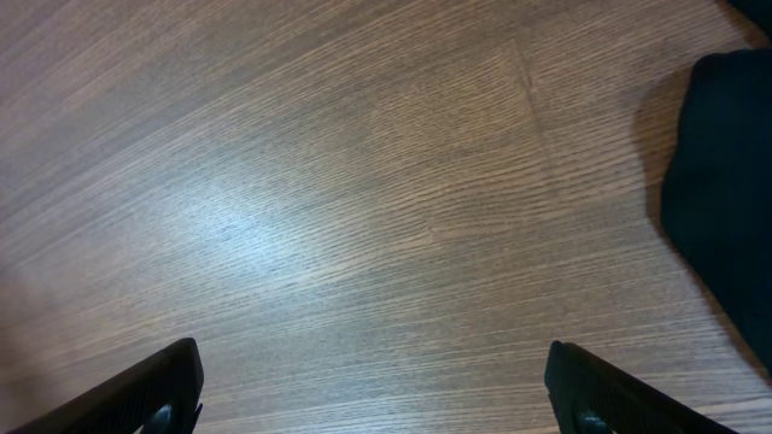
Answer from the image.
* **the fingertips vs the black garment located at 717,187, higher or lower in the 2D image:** lower
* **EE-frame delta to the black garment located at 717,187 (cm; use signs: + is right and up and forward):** [16, 1, 11]
